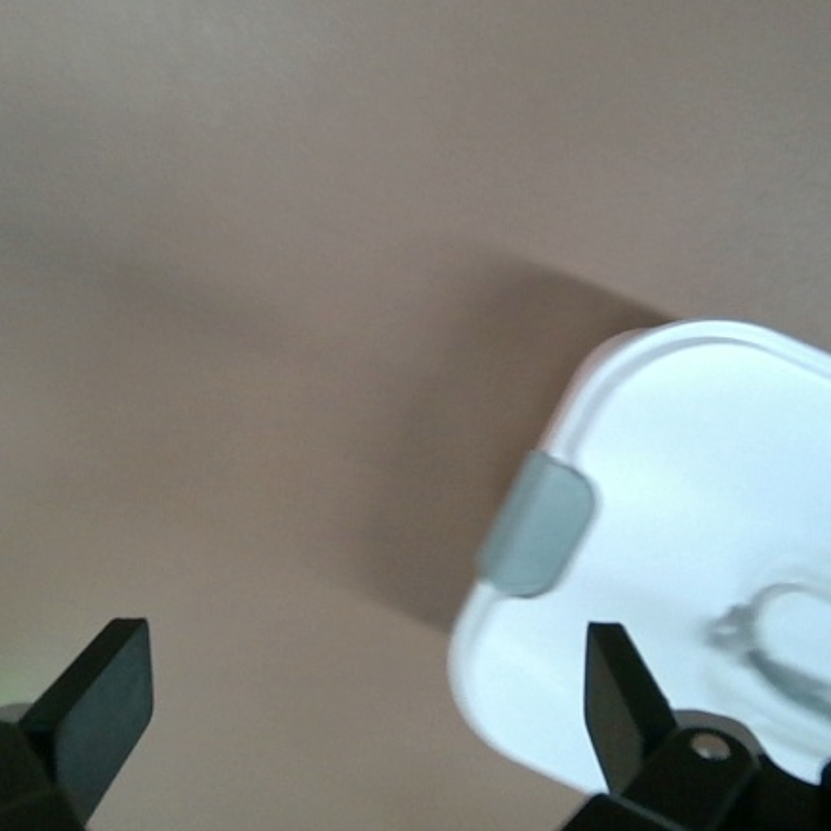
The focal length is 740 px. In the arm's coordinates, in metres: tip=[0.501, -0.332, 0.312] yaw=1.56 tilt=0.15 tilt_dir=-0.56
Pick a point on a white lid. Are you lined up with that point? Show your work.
White lid: pixel (788, 525)
Spot straight below the gripper: (436, 373)
Offset right in the image ≈ 0.160 m
Offset up in the image ≈ -0.035 m
Image right, in the arm's axes = (cos(yaw), sin(yaw)) = (cos(1.56), sin(1.56)) = (0.011, 1.000)
Image up, in the arm's axes = (-sin(yaw), cos(yaw)) = (-1.000, 0.011)
Move = offset right · image right + offset up · image up = 0.160 · (0.011, 1.000) + (-0.035) · (-1.000, 0.011) = (0.037, 0.160) m
Goal = tip + move = (0.501, -0.332) + (0.037, 0.160) = (0.538, -0.172) m
Length of the move = √(0.037² + 0.160²) = 0.164 m
Lined up (within 0.02 m)? 0.164 ≥ 0.02, so no
